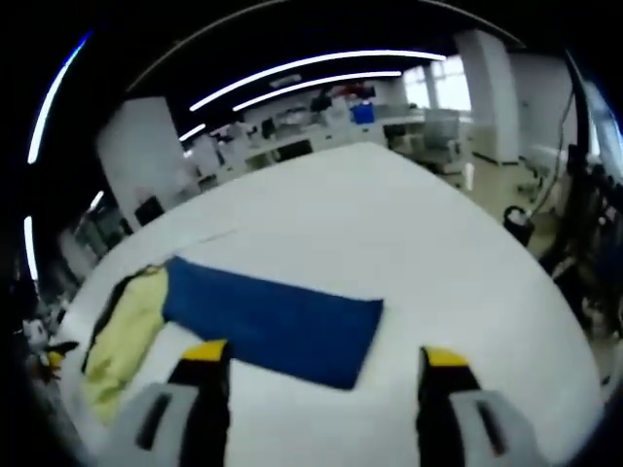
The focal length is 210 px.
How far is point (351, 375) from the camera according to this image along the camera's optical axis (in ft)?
0.443

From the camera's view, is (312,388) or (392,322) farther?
(392,322)

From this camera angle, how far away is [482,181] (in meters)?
1.976

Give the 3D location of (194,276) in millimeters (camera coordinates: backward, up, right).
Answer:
(-303, -42, -219)

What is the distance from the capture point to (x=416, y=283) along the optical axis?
0.194 metres

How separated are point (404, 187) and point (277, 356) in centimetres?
37.3

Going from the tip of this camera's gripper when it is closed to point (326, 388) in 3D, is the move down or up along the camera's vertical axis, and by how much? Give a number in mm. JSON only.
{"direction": "down", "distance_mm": 52}

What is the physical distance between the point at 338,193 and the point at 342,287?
0.874ft

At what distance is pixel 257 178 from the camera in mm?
784

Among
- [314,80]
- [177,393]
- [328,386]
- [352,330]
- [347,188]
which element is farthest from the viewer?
[314,80]

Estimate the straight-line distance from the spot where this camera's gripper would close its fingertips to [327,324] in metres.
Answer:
0.054

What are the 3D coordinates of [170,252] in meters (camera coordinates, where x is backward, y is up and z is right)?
(-0.449, 0.000, -0.410)

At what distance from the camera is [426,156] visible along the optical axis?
67.65 inches

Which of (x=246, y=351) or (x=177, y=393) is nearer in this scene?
(x=177, y=393)

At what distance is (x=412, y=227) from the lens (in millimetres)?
269

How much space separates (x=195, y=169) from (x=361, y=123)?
217.5cm

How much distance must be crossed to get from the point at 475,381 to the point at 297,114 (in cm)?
629.6

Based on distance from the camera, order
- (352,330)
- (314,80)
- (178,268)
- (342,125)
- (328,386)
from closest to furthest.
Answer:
(328,386) < (352,330) < (178,268) < (342,125) < (314,80)

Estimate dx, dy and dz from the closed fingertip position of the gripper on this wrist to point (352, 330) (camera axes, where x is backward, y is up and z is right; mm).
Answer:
(-40, -12, 16)

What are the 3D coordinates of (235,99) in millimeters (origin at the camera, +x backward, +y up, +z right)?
(-3972, 4077, -2300)

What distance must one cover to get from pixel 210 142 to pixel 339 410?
261.5 cm

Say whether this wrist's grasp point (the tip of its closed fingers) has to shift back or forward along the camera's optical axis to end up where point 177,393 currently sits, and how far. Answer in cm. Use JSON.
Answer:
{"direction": "back", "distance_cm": 7.5}

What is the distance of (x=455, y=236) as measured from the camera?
229mm

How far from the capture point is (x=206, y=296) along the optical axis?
0.254 m

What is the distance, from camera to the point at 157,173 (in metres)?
2.073

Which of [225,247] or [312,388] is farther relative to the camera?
[225,247]

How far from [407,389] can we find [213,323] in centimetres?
21.0
